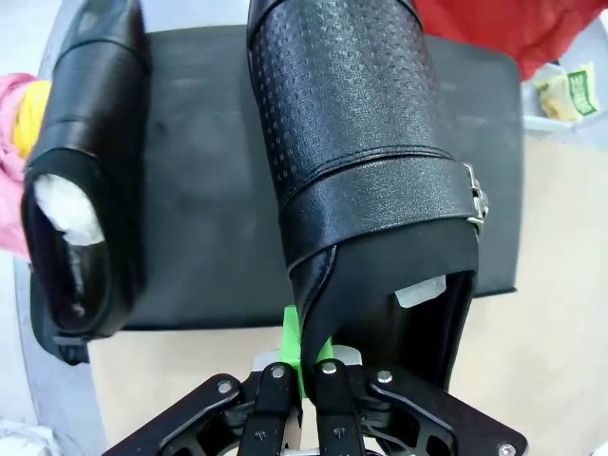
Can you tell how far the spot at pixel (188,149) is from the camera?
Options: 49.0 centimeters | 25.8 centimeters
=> 25.8 centimeters
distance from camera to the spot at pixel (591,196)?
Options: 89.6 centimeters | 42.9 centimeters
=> 42.9 centimeters
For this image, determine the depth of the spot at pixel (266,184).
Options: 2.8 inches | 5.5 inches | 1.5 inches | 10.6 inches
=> 10.6 inches
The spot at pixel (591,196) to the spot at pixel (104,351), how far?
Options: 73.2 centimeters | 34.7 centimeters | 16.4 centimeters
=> 73.2 centimeters
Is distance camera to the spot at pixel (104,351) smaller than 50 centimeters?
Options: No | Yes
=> Yes
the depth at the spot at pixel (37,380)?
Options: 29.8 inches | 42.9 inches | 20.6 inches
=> 42.9 inches
